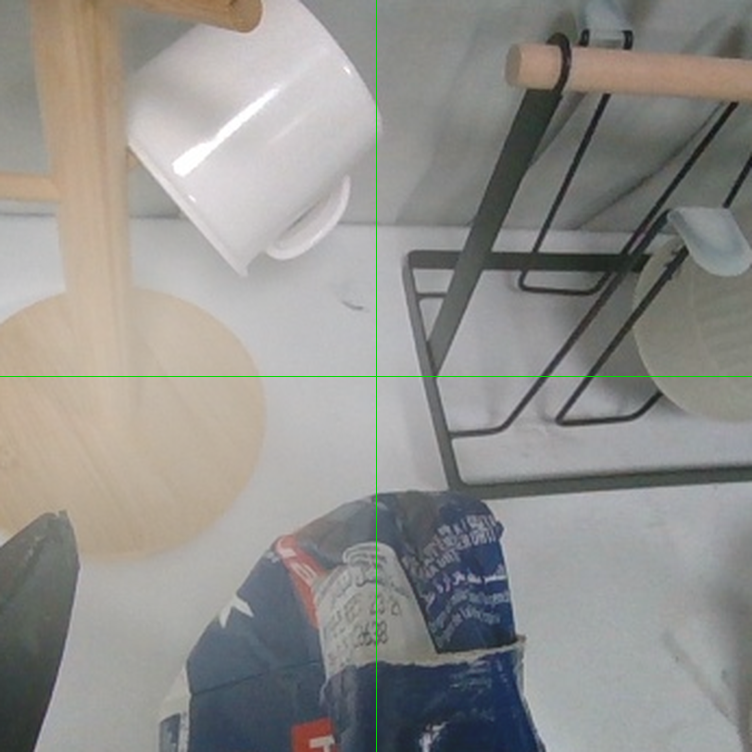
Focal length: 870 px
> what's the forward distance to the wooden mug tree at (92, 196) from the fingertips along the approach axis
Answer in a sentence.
Measured along the approach axis, the fingertips are short of the wooden mug tree at (92, 196) by 0.153 m.
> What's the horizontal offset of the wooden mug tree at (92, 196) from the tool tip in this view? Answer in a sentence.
Relative to the jaws, the side-to-side position of the wooden mug tree at (92, 196) is 0.077 m left.
